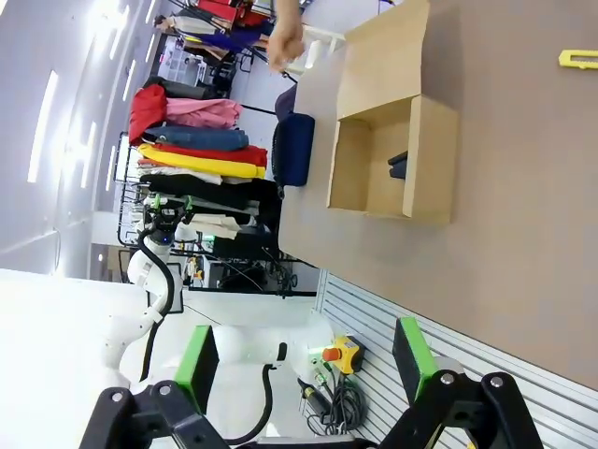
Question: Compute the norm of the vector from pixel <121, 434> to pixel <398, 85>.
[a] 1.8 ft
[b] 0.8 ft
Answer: [a]

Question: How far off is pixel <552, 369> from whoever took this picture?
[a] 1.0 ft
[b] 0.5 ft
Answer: [a]

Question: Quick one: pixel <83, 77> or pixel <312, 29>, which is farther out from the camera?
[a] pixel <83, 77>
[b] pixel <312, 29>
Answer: [a]

